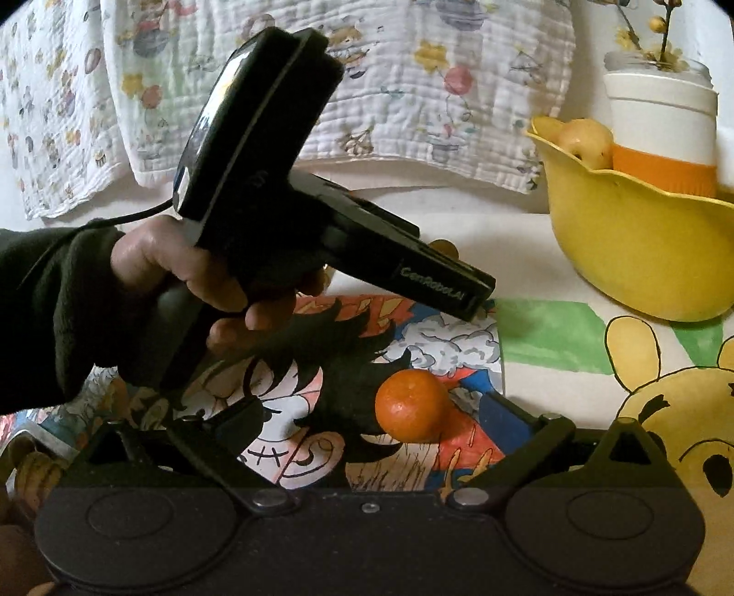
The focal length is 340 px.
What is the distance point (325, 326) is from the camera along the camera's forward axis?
219mm

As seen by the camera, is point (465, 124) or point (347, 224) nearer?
point (347, 224)

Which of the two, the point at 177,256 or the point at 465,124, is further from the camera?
the point at 465,124

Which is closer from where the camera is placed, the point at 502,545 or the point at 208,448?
the point at 502,545

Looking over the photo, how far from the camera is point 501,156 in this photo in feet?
0.866

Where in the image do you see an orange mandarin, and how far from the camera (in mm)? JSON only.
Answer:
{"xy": [411, 406], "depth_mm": 140}

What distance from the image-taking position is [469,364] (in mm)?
175

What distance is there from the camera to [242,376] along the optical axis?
19.6cm

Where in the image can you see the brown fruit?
(445, 247)

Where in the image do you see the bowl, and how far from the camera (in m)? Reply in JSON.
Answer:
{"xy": [642, 256], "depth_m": 0.144}

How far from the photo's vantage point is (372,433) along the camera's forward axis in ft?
0.514

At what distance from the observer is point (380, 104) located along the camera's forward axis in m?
0.259

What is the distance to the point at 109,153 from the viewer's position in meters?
0.320

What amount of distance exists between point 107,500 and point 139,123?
1.232ft

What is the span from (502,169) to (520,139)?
0.112ft

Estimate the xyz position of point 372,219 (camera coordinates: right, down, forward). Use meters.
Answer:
(0.000, -0.041, 0.142)

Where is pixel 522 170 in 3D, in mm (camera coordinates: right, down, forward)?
(136, -131, 269)

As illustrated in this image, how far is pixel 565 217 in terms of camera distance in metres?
0.197

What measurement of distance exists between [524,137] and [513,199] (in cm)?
7.1

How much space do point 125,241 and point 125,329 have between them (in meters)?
0.047
